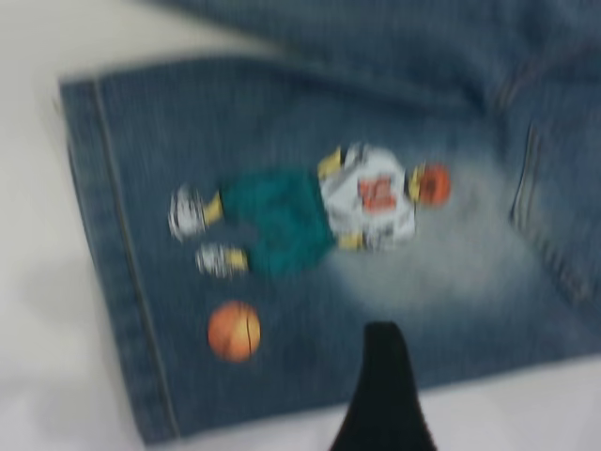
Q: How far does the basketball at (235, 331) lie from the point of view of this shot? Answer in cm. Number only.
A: 25.6
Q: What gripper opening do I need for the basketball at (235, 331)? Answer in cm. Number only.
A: 2.3
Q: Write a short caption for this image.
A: Denim garment with a sporty cartoon design
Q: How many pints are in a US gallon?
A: 8 pints
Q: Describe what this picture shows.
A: A piece of blue denim clothing with a cartoon figure in a white top and green shorts and an orange ball on it lies on a white surface, with a dark gripper finger in front.
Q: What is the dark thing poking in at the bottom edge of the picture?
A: It looks like a black finger of the robot's gripper.
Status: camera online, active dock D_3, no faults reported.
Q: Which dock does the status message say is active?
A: D_3
